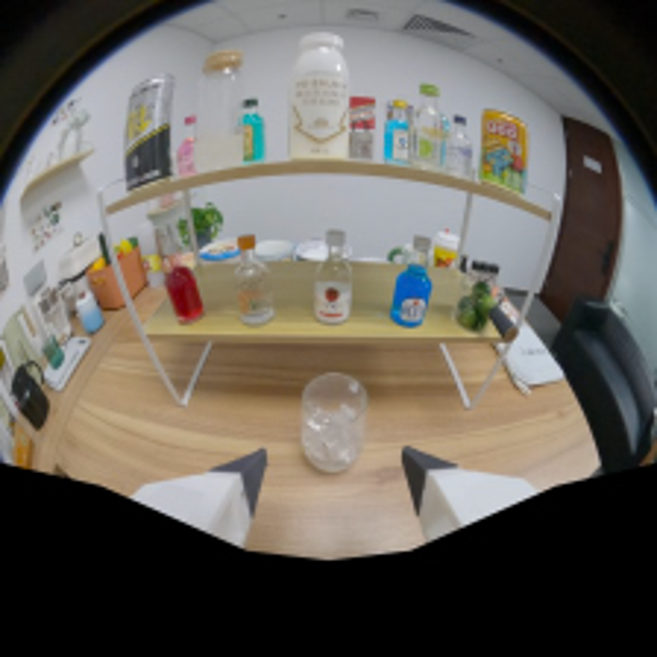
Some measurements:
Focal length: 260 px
When the orange cap seen at 247,241 and the wooden table seen at 133,426 are compared by camera distance, the farther is the wooden table.
The photo places the point at 303,318 at a depth of 29.0 cm.
Judging by eye, the red-liquid bottle seen at 183,288 is 25.0 cm from the camera.
The depth of the blue-liquid bottle seen at 412,291 is 25.2 cm.
